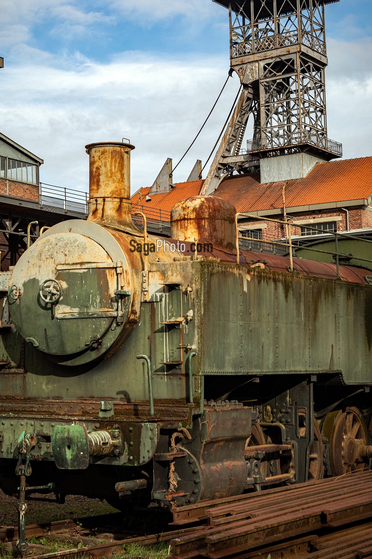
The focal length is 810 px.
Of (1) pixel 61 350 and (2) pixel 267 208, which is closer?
(1) pixel 61 350

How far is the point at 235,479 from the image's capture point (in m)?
7.66

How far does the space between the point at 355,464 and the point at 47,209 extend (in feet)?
54.6

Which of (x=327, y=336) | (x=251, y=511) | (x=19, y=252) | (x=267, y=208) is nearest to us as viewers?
(x=251, y=511)

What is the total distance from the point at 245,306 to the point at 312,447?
2307mm

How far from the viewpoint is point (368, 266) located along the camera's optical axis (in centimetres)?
1177

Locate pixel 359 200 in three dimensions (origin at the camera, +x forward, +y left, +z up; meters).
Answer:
(37.23, -7.99, 3.63)

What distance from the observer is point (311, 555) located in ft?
19.4

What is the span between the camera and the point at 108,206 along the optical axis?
27.7 ft

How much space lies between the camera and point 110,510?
10.4 m

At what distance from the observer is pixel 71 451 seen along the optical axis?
6894 millimetres

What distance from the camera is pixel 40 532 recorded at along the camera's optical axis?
8215 millimetres

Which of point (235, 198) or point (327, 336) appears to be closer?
point (327, 336)

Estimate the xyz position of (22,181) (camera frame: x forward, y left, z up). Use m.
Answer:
(29.24, 5.94, 3.56)

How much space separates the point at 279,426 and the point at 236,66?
40.9 metres

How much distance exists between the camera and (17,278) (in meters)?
8.33

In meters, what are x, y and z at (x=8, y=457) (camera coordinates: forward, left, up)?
(7.64, 1.67, -1.67)

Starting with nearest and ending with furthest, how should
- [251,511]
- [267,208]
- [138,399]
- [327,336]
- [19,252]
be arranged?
[251,511]
[138,399]
[327,336]
[19,252]
[267,208]

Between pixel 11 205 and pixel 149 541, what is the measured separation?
17706 mm

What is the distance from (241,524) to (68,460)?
1625 millimetres

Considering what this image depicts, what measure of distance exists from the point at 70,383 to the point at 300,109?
38.5 m

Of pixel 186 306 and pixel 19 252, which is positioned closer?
pixel 186 306

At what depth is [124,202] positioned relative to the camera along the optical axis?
28.1 feet
